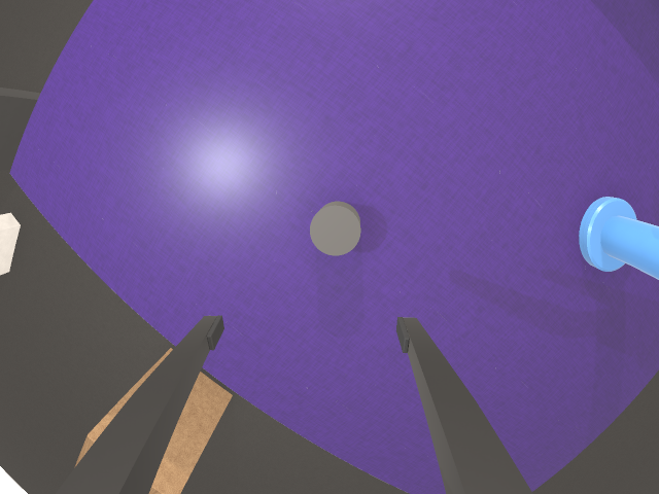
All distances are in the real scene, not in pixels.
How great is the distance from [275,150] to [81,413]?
2177mm

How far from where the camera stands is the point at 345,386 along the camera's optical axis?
1.329 feet

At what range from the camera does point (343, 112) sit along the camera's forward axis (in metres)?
0.336

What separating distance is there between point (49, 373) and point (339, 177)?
2212 mm

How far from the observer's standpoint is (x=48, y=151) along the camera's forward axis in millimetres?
371

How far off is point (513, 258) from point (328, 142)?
23.8 cm

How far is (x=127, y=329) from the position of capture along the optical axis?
138.0cm

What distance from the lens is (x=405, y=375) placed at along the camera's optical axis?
0.395 m

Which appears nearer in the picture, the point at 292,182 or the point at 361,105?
the point at 361,105

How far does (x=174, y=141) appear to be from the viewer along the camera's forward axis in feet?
1.168

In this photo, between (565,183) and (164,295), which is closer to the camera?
(565,183)

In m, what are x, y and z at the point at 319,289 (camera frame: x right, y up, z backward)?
(-0.011, -0.047, -0.380)

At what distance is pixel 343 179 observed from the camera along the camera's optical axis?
35.2 cm

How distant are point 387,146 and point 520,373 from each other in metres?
0.327

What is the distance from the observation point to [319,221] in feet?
1.048

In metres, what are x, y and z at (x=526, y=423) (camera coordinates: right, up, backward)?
(0.282, -0.254, -0.402)
